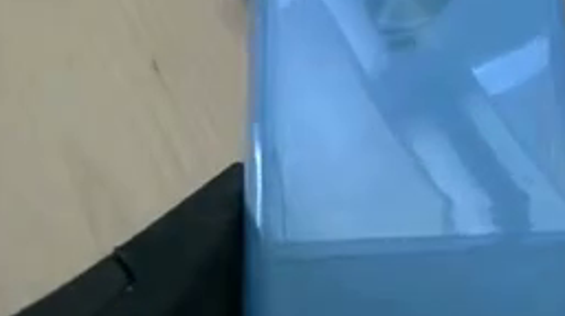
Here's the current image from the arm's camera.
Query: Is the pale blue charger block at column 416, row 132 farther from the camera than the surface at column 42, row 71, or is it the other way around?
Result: surface at column 42, row 71
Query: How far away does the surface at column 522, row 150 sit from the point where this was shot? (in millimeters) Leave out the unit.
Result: 82
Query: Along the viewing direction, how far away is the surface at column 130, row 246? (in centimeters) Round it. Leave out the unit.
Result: 8
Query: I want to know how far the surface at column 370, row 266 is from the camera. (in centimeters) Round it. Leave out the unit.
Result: 8
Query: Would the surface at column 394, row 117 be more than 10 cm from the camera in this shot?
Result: Nope
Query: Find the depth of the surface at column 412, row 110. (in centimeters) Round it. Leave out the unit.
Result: 9
